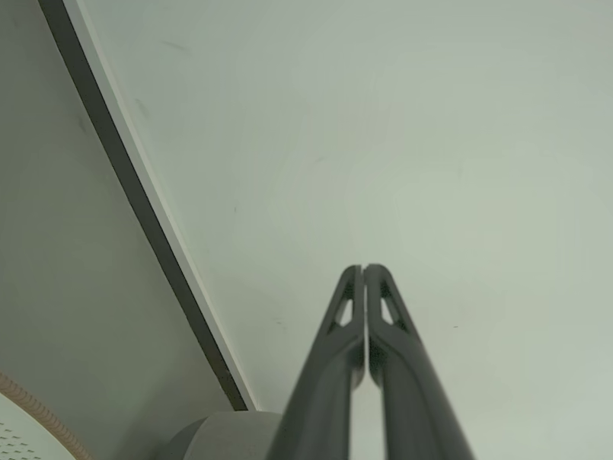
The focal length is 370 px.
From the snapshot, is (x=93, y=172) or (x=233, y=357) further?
(x=233, y=357)

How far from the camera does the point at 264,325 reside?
855 millimetres

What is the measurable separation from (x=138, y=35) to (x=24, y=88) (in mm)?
179

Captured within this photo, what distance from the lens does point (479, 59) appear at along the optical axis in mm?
527

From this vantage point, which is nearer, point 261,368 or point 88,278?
point 88,278

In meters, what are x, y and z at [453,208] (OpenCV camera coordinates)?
(0.264, -0.039, 0.641)

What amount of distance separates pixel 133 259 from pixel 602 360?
1021 mm

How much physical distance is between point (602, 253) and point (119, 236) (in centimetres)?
90.3

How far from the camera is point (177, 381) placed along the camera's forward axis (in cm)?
82.0

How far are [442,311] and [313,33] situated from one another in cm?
57.1

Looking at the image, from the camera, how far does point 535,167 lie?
22.75 inches

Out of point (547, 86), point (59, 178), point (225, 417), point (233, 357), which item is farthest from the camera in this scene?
point (233, 357)

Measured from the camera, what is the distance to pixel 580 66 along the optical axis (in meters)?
0.50

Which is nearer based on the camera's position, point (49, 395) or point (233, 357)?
point (49, 395)

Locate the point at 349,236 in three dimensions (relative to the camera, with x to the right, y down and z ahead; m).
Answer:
(0.085, 0.013, 0.707)

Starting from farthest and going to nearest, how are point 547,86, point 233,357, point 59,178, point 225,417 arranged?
1. point 233,357
2. point 225,417
3. point 59,178
4. point 547,86

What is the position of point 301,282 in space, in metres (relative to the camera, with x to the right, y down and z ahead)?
(-0.007, 0.111, 0.779)

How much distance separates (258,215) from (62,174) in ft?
1.03

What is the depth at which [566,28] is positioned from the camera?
1.586 feet

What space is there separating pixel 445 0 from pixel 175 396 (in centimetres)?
88.1

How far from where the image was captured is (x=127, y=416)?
0.68 metres

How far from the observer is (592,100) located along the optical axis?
515 mm

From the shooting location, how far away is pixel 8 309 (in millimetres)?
521
